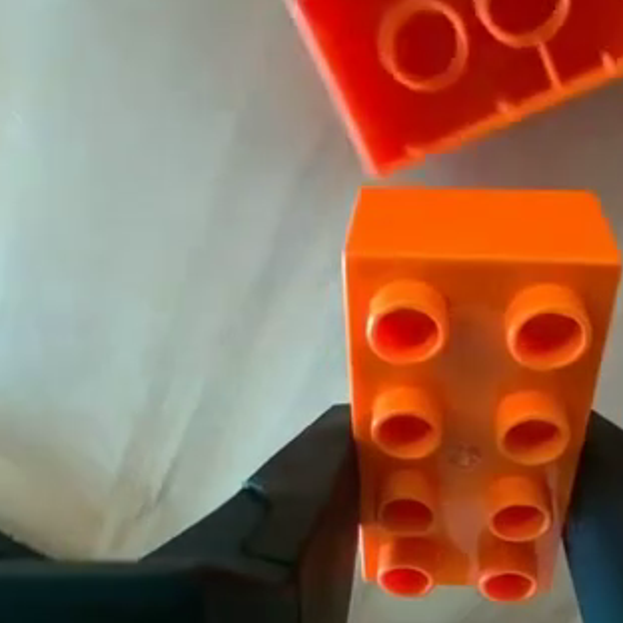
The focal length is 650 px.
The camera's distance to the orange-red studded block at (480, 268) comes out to 72 millimeters.
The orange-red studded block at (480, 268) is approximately 30 millimeters in width.
